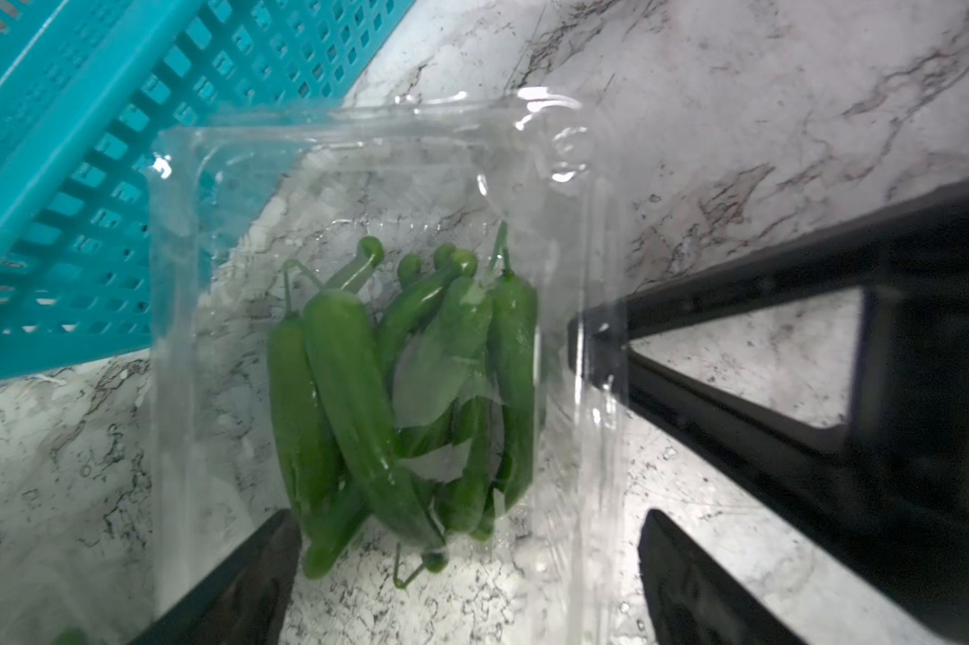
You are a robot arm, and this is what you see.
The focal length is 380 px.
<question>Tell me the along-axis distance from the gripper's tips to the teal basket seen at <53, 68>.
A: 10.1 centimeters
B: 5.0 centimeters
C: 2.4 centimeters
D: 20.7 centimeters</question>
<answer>D</answer>
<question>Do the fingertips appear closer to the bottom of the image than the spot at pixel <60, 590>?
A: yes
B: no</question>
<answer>B</answer>
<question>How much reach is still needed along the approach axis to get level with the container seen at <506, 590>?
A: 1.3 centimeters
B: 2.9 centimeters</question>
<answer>B</answer>
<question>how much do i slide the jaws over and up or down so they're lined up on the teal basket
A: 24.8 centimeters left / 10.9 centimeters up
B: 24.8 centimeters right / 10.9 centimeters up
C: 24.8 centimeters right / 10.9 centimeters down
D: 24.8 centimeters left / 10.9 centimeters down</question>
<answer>A</answer>
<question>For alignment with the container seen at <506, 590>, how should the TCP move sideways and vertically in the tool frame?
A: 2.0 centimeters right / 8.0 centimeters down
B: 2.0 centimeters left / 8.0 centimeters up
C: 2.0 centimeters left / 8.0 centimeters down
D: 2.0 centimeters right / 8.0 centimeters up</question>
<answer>A</answer>
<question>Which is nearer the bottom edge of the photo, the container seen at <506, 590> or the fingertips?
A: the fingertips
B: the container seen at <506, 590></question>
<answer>B</answer>
